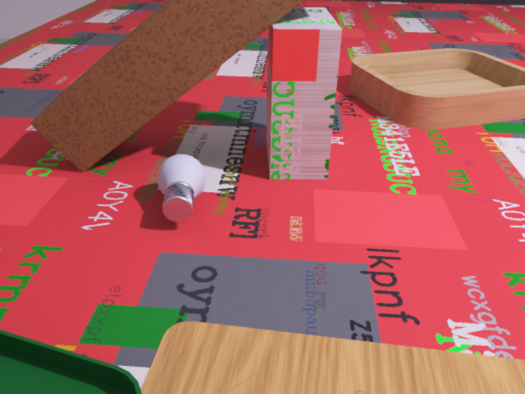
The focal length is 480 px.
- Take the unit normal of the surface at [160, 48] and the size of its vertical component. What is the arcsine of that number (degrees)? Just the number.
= 0
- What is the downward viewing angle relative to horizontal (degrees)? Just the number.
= 31
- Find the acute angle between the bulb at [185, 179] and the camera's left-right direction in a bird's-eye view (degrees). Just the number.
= 85
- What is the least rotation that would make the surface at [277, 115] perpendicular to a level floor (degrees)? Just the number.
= 0
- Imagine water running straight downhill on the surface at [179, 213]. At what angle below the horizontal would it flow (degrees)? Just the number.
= 90
